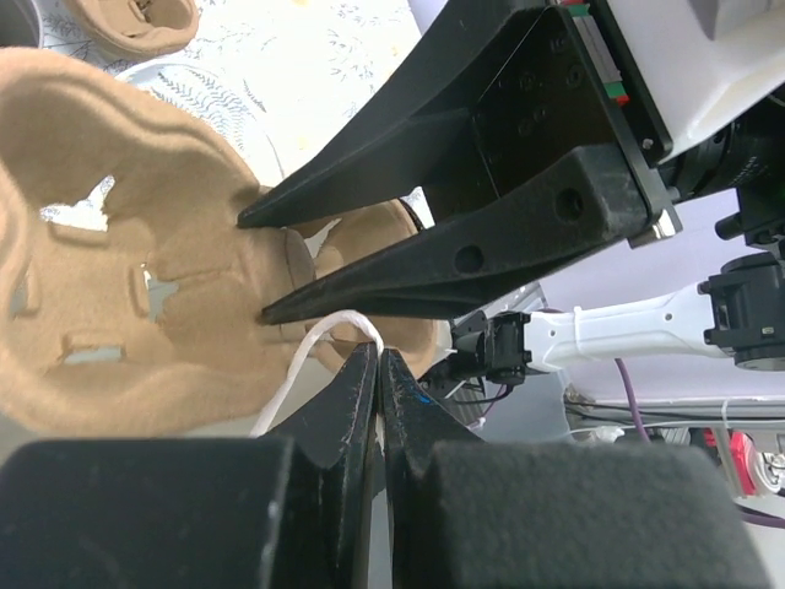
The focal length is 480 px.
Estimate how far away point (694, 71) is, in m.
0.11
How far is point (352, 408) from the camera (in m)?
0.09
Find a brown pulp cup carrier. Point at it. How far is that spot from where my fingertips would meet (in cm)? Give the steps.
Where the fingertips would meet: at (378, 357), depth ≈ 14.9 cm
Brown pulp cup carrier: at (160, 30), depth ≈ 42.0 cm
Forward = object depth − fingertip depth = 42.0 − 14.9 = 27.1 cm
Right of the fingertips ≈ -19.6 cm
Down from the fingertips ≈ -25.6 cm
Total distance = √(forward² + right² + down²) = √(27.1² + (-19.6)² + (-25.6)²) = 42.1 cm
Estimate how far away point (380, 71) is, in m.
0.71
